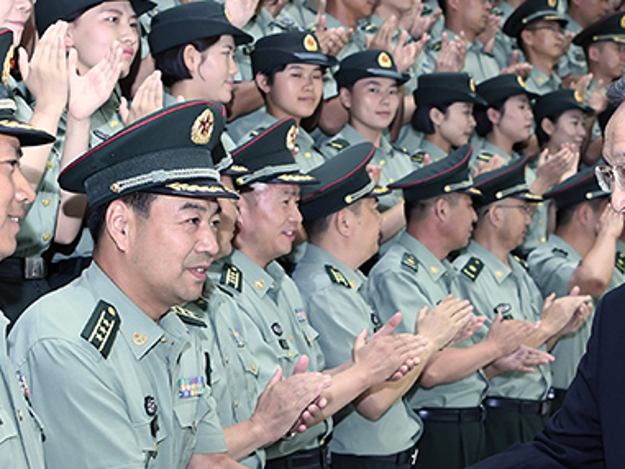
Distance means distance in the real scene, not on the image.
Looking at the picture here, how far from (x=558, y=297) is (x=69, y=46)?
2265 mm

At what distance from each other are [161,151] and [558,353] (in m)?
2.64

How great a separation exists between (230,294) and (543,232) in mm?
2591

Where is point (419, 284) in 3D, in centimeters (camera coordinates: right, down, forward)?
(35, 16, 412)

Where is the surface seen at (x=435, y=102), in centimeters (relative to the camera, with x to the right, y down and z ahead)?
(49, -53, 510)

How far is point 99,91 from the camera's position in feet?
9.71

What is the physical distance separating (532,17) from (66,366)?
185 inches

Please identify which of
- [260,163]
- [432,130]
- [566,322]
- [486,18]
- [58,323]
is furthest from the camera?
[486,18]

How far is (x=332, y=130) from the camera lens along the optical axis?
4.91m

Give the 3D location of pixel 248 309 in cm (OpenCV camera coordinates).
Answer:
(-16, 20, 333)

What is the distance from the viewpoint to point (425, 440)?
405 cm

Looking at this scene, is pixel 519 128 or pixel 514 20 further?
pixel 514 20

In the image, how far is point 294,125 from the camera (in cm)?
365

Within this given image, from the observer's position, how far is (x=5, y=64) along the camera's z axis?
2120 mm

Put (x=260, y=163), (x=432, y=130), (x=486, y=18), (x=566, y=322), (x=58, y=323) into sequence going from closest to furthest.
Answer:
(x=58, y=323), (x=260, y=163), (x=566, y=322), (x=432, y=130), (x=486, y=18)

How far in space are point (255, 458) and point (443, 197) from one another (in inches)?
58.3

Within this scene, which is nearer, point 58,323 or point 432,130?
point 58,323

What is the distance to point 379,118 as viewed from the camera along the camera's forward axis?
468cm

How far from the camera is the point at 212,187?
251 cm

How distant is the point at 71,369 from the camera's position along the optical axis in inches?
90.2

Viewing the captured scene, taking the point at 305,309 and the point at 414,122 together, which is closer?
the point at 305,309

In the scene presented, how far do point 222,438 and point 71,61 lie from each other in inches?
36.0

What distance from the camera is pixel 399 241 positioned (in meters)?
4.28
